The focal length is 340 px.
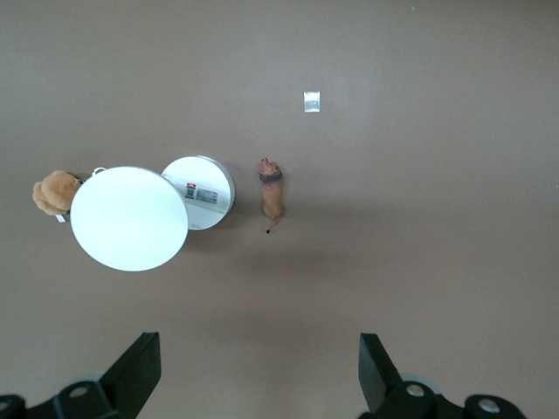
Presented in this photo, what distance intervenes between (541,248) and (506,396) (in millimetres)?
288

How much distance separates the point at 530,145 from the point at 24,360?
3.234 ft

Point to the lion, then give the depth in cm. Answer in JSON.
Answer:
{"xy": [272, 188], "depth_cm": 50.1}

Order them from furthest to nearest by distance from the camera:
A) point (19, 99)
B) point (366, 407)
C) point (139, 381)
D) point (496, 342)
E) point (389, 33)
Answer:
point (366, 407) > point (496, 342) > point (19, 99) > point (389, 33) > point (139, 381)

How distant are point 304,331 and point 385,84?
1.440 feet

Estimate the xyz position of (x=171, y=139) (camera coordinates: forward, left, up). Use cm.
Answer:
(55.0, 18.0, 12.1)

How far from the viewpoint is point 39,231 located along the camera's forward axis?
1.970 ft

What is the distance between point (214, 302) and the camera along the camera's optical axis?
611 mm

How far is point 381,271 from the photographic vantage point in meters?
0.58

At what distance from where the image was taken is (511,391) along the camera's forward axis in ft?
2.02

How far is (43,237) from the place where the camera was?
0.60 metres

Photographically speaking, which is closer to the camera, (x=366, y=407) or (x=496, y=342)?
(x=496, y=342)

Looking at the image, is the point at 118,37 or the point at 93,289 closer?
the point at 118,37

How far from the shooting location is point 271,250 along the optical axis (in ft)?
1.91

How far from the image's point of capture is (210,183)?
0.53 m

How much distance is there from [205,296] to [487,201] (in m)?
0.50

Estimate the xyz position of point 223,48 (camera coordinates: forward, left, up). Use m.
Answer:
(0.514, 0.090, 0.252)

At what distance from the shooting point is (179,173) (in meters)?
0.53
